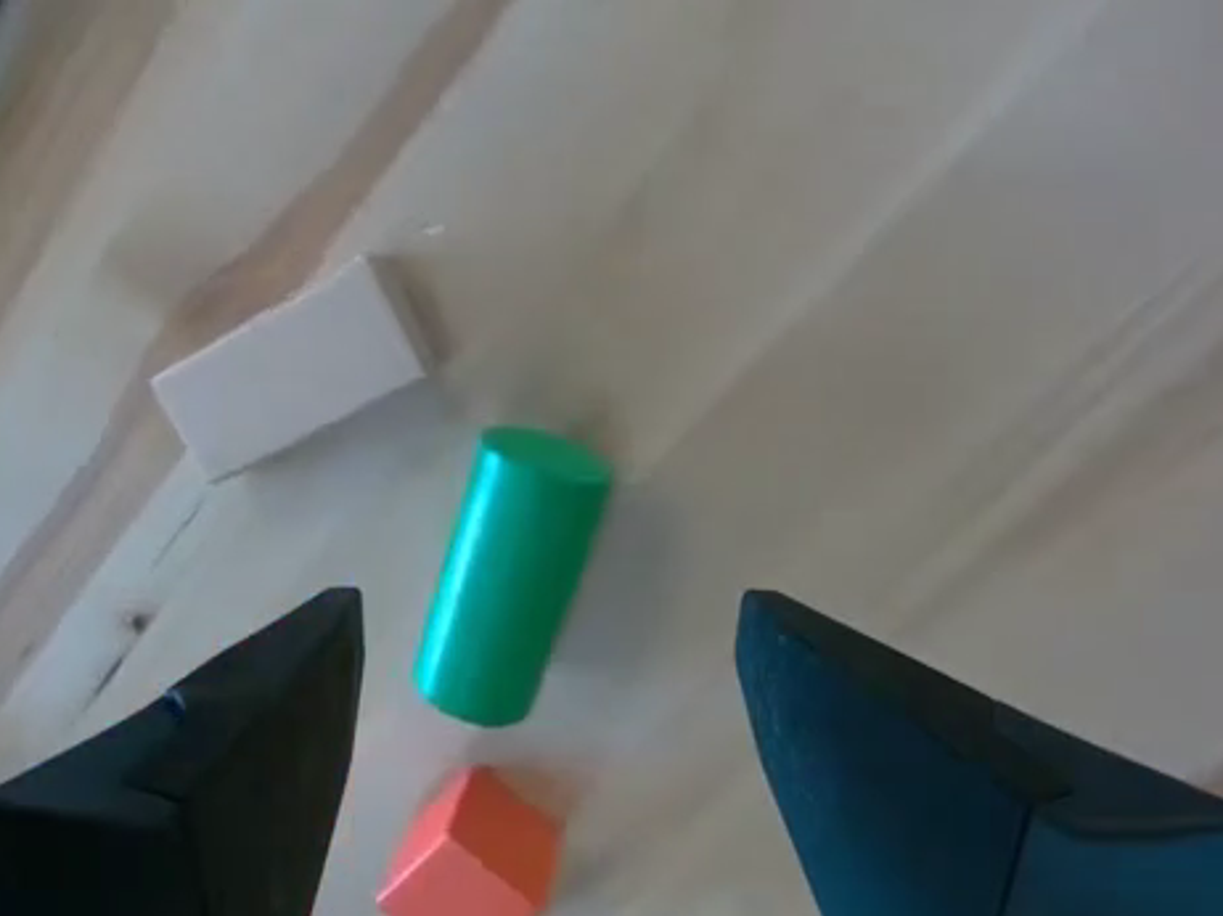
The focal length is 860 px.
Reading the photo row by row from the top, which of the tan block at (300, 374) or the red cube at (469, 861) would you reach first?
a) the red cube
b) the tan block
b
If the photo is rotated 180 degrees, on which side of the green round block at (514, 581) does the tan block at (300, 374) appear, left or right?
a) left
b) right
b
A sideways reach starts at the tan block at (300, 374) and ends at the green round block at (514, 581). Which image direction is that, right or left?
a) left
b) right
b
